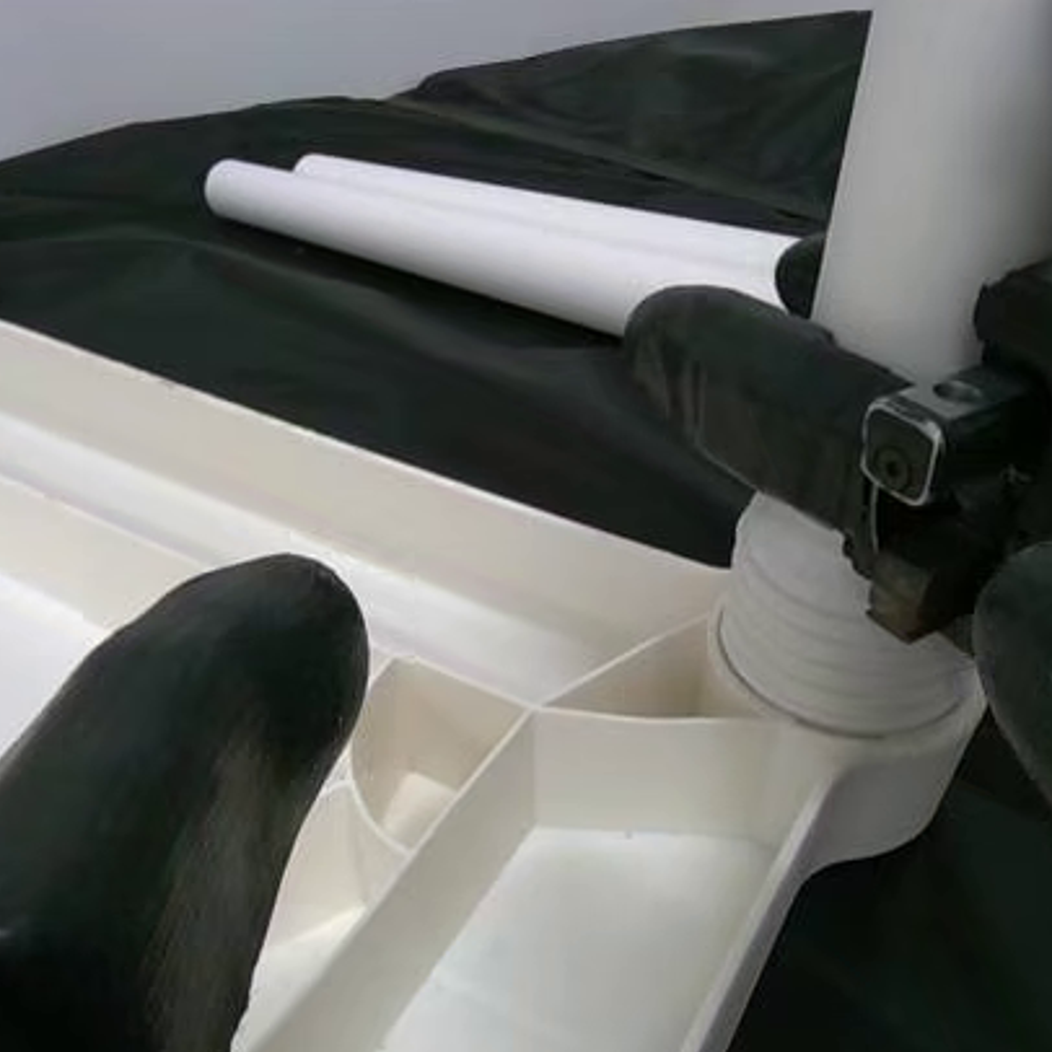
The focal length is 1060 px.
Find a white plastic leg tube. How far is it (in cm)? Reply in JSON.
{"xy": [576, 278], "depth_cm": 40.2}
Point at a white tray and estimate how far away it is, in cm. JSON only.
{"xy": [560, 840], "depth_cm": 22.5}
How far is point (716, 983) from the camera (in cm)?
18.0
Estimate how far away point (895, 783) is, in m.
0.21
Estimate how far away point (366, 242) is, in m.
0.46
